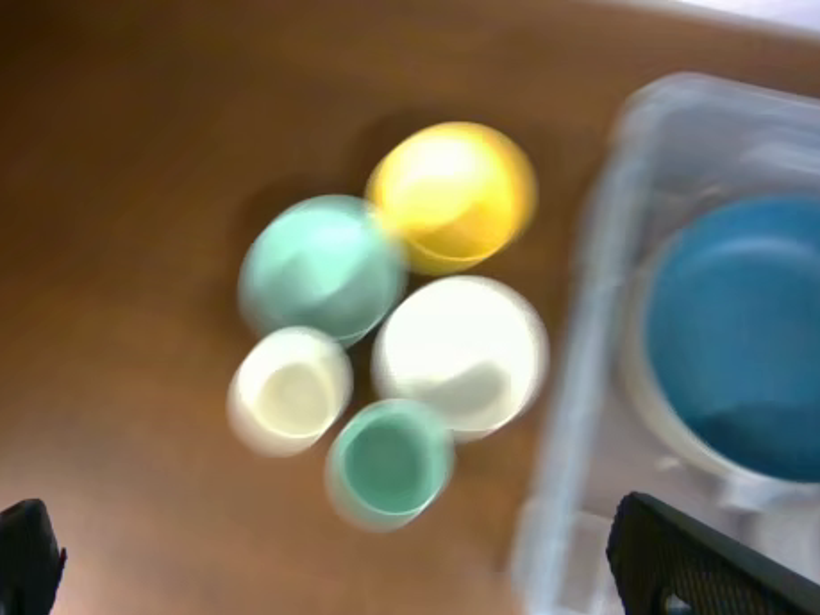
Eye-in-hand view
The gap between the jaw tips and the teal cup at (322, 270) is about 42.2 cm.
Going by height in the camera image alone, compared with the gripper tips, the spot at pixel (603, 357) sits higher.
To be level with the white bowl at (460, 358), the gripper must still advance 35.3 cm.
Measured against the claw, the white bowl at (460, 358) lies right.
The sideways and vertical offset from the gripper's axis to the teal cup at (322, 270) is 1.7 cm left and 11.1 cm down.
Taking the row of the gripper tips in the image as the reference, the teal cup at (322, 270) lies above it.
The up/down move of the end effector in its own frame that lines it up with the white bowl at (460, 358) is 16.8 cm down.
